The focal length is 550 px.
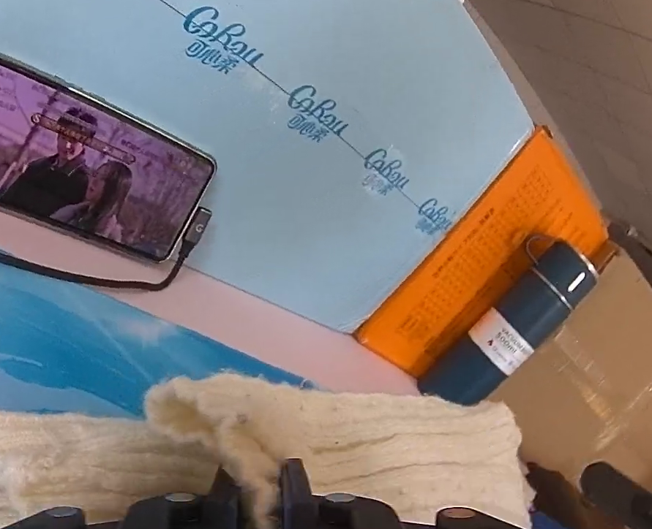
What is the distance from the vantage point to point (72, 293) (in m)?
0.244

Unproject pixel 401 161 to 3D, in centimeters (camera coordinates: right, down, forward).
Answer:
(6.1, -8.3, 43.0)

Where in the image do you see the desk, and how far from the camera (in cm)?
[265,335], 38.0 cm

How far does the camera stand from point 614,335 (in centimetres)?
62.1

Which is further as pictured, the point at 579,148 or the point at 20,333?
the point at 579,148

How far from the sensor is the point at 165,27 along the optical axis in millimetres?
272

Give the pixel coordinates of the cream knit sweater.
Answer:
[375,445]

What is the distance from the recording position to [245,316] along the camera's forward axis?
385 millimetres

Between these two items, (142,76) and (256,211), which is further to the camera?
(256,211)

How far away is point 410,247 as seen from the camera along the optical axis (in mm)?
501

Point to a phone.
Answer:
(72, 174)

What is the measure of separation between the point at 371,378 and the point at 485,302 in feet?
0.604

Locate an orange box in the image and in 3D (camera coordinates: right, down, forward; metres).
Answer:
[500, 255], at (0.187, -0.013, 0.565)

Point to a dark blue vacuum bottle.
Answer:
(514, 321)

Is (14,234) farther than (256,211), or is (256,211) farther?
(256,211)

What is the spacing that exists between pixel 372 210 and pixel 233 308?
0.144 meters

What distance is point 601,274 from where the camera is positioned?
59.8cm

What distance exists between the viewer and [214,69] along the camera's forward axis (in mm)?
304

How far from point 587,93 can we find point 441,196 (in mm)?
4318

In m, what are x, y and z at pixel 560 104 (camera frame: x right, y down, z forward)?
(2.199, -1.540, 4.635)

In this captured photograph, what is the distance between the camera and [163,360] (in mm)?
256

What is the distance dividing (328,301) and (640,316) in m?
0.427
